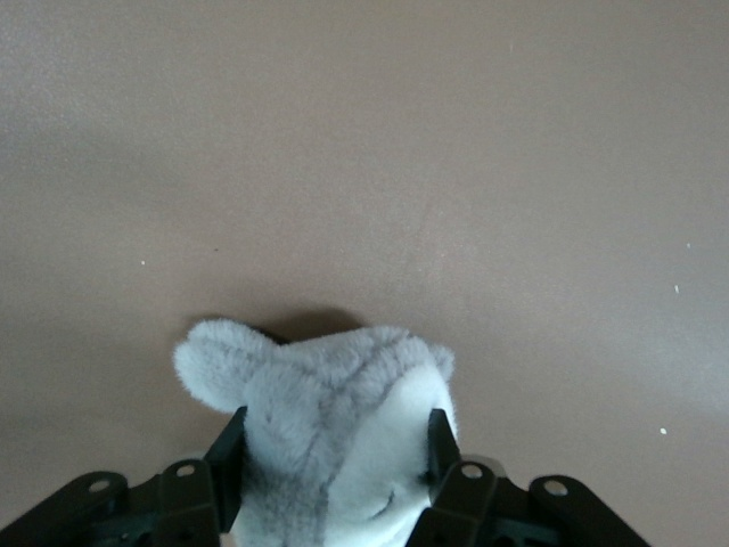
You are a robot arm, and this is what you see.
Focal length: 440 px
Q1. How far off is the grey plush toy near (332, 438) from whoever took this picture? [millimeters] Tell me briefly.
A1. Approximately 134 millimetres.

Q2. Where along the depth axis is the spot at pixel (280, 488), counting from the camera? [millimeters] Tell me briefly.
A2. Its depth is about 130 millimetres.

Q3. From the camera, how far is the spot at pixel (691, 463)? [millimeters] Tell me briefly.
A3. 270 millimetres or so.

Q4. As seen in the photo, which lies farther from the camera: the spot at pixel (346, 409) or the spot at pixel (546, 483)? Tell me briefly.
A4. That would be the spot at pixel (346, 409).

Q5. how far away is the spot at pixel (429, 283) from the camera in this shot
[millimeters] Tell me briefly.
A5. Its depth is about 195 millimetres.

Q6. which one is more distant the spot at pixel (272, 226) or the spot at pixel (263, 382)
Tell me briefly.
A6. Probably the spot at pixel (272, 226).

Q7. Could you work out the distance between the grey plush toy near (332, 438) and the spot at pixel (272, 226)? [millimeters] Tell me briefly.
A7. It's about 82 millimetres.

